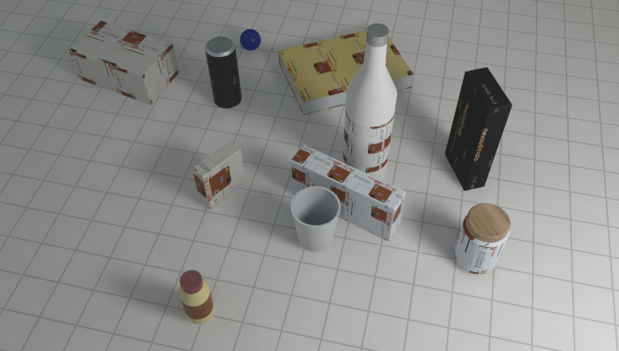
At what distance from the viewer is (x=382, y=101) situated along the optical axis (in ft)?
3.029

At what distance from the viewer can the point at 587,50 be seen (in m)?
1.287

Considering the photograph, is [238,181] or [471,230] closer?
[471,230]

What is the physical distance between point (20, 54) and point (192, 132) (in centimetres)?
43.4

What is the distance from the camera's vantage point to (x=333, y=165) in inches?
38.88

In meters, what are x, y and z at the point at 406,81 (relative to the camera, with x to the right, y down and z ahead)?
(0.186, -0.179, 1.207)

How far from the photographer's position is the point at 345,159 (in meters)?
1.048

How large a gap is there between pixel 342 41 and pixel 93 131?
50.6cm

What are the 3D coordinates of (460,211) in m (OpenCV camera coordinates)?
(0.248, 0.059, 1.040)

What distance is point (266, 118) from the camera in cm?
117.5

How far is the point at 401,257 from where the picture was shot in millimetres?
986

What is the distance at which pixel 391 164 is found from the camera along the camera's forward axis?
1.103 meters

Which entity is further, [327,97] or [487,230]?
[327,97]

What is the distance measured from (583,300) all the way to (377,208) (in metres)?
0.333

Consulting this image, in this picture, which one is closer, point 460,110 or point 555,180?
point 460,110

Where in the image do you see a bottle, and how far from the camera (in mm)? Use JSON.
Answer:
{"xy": [195, 297], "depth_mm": 865}

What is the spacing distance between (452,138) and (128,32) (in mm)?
642

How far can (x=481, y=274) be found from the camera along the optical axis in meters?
0.966
